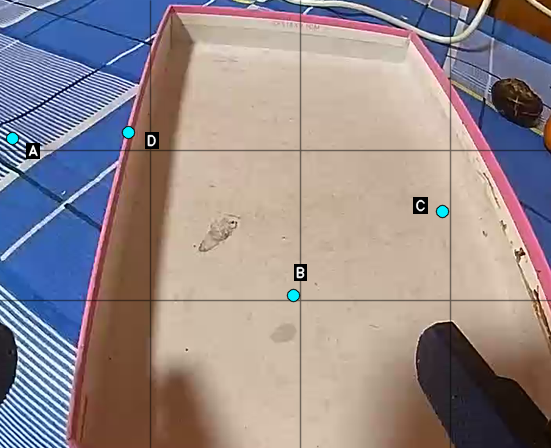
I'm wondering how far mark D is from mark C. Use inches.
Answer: 6.6
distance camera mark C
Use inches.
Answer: 9.9
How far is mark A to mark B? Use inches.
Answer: 7.1
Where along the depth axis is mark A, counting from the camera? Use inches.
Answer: 9.5
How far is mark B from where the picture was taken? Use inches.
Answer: 7.9
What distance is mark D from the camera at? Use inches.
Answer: 8.3
